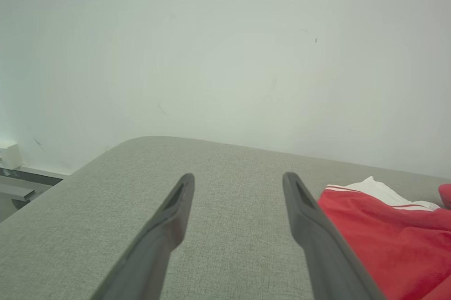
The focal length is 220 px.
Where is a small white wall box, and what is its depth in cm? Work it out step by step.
Pixel: (3, 149)
Endpoints: (0, 140), (10, 169)
Apparent span = √((10 − 0)² + (169 − 140)²) = 31 px
Real span ≈ 10.8 cm
Distance from the camera = focal length × real span ÷ apparent span = 220 × 10.8 ÷ 31 = 76.6 cm
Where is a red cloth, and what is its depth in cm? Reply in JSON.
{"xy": [447, 267], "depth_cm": 23.1}
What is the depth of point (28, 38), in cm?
60.2
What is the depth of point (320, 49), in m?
0.547
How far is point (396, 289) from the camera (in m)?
0.207
